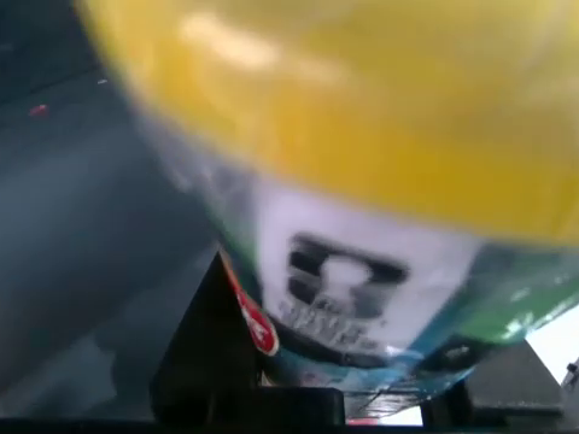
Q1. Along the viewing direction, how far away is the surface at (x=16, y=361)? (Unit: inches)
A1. The surface at (x=16, y=361) sits about 9.2 inches away.

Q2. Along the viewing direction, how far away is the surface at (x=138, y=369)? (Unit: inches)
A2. The surface at (x=138, y=369) sits about 9.1 inches away.

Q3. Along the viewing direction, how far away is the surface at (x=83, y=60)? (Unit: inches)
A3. The surface at (x=83, y=60) sits about 12.2 inches away.

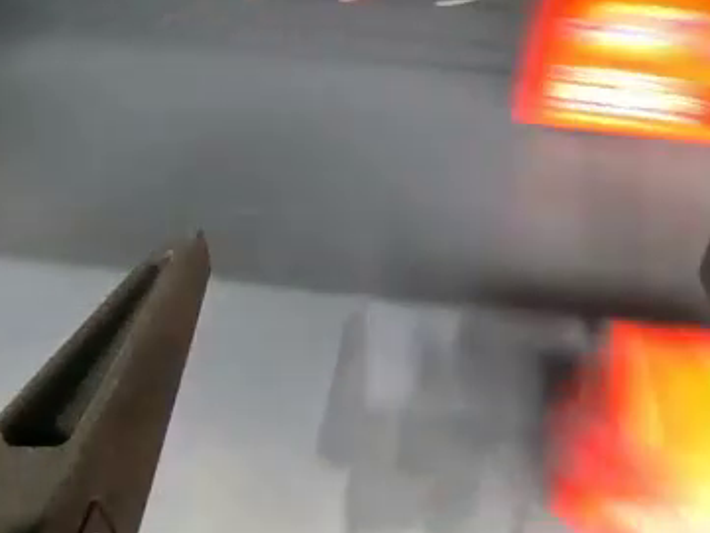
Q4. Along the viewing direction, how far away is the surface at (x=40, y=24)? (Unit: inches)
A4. The surface at (x=40, y=24) sits about 16.2 inches away.

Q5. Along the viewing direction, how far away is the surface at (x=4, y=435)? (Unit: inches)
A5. The surface at (x=4, y=435) sits about 3.1 inches away.

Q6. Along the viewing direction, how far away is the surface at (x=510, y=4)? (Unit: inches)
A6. The surface at (x=510, y=4) sits about 14.0 inches away.

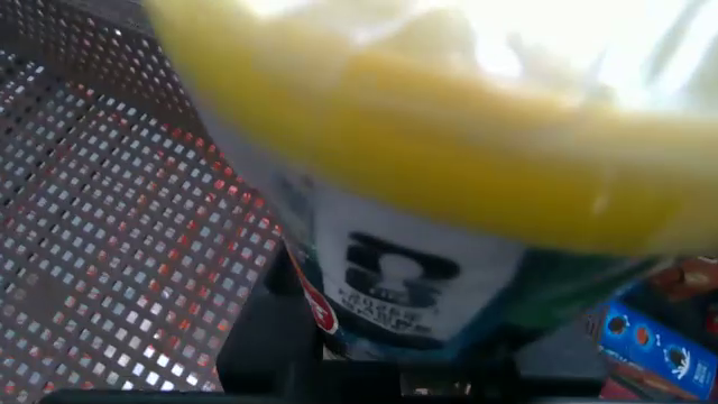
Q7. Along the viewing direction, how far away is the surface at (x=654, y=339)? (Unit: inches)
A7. The surface at (x=654, y=339) sits about 14.8 inches away.

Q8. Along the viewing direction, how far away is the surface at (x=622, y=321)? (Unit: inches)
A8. The surface at (x=622, y=321) sits about 15.2 inches away.

